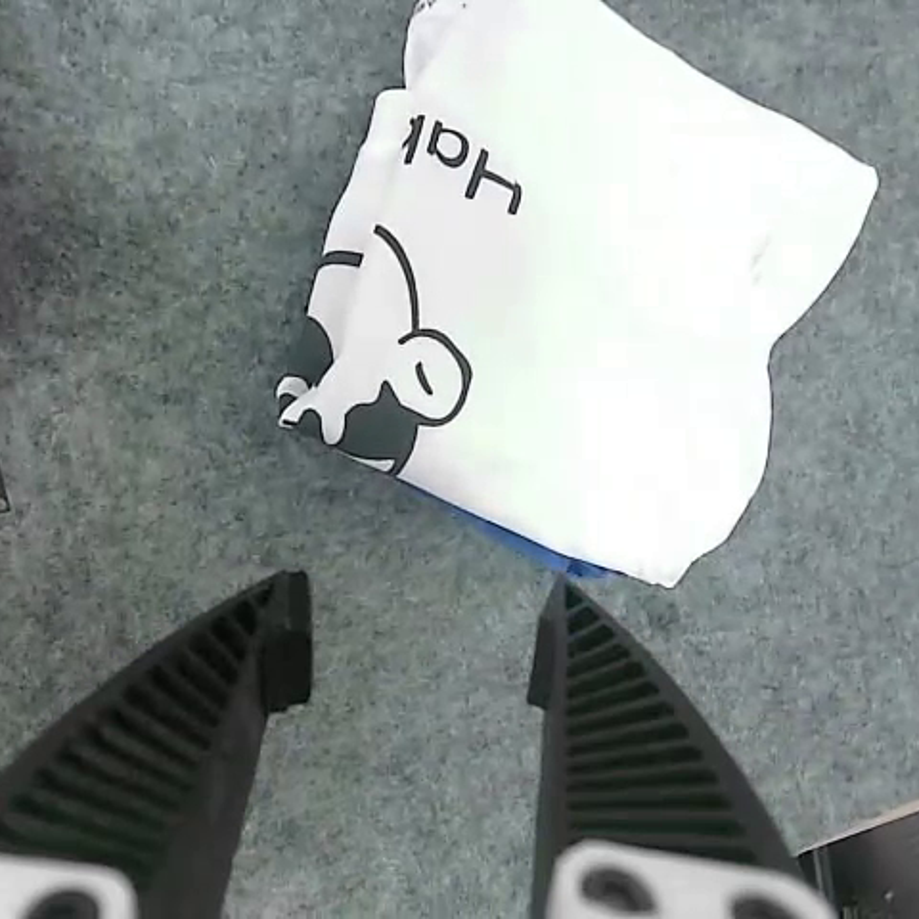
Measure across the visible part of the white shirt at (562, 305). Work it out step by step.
Actual size ~ 15.6 cm
Endpoints: (476, 522), (665, 48)
Apparent size = sqrt((665 - 476)**2 + (522 - 48)**2) = 510 px
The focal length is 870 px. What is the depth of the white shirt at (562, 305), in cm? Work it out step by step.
Depth = focal length * actual size / apparent size = 870 * 15.6 / 510 = 26.6 cm
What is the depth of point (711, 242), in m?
0.264
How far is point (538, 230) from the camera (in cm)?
25.6
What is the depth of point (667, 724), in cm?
9.8
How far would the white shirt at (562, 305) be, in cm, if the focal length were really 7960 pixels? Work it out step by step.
Depth = focal length * actual size / apparent size = 7960 * 15.6 / 510 = 243.5 cm
